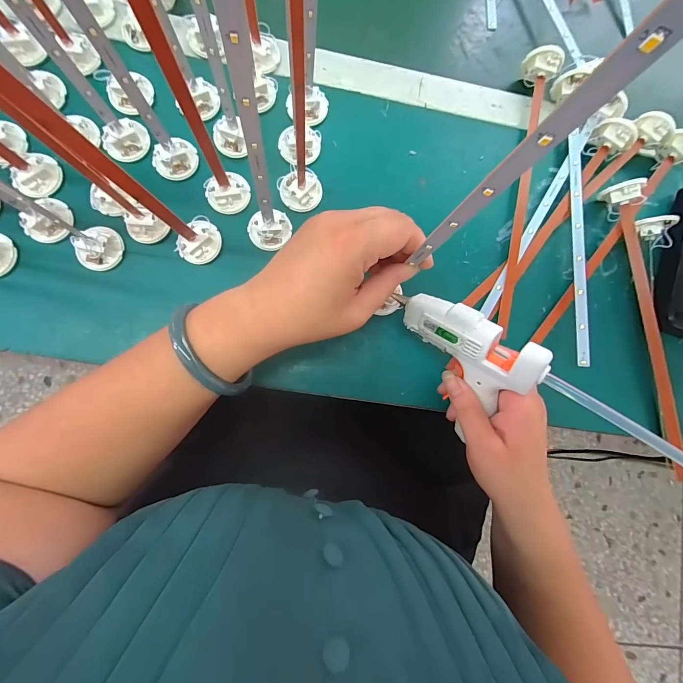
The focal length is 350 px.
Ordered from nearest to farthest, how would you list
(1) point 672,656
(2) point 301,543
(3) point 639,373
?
(2) point 301,543, (3) point 639,373, (1) point 672,656

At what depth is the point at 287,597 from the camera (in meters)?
0.161

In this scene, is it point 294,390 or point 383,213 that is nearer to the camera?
point 383,213

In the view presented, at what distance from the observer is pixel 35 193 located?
0.979 ft

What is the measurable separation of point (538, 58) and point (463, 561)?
455 mm

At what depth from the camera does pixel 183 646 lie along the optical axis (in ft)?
0.441

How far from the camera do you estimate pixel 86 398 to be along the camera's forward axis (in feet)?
0.709

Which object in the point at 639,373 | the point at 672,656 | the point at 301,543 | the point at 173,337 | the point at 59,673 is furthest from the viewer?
the point at 672,656

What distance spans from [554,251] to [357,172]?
0.702 feet

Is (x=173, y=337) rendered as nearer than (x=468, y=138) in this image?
Yes

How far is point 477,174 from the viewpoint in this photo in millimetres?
345

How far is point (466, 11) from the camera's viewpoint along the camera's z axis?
0.371 m

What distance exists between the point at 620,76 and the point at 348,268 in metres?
0.132

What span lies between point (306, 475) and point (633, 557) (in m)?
1.249

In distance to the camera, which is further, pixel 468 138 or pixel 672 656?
pixel 672 656

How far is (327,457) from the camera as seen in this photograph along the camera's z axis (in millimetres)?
410

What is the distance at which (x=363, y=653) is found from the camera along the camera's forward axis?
15.5 centimetres

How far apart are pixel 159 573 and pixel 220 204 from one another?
0.278m

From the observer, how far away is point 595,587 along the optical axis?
1060 millimetres

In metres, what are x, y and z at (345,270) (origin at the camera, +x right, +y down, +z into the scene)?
(0.002, -0.040, 0.198)

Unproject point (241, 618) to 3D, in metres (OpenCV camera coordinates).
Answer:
(-0.042, 0.117, 0.146)

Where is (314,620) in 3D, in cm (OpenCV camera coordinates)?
(-1.2, 12.8, 15.9)

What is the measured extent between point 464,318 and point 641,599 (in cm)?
138.4
